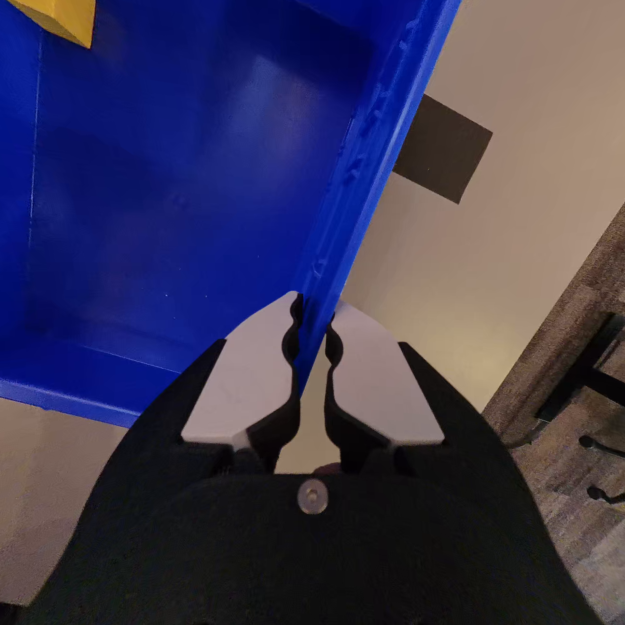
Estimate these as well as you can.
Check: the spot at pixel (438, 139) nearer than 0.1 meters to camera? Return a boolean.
False

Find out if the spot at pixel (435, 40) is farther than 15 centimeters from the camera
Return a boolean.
False

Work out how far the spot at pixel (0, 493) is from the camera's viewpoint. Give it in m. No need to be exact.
Looks like 0.25 meters.

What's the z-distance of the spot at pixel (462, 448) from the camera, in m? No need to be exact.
It's roughly 0.06 meters from the lens.

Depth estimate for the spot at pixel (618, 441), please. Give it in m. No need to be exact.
The camera is 1.36 meters from the spot at pixel (618, 441).

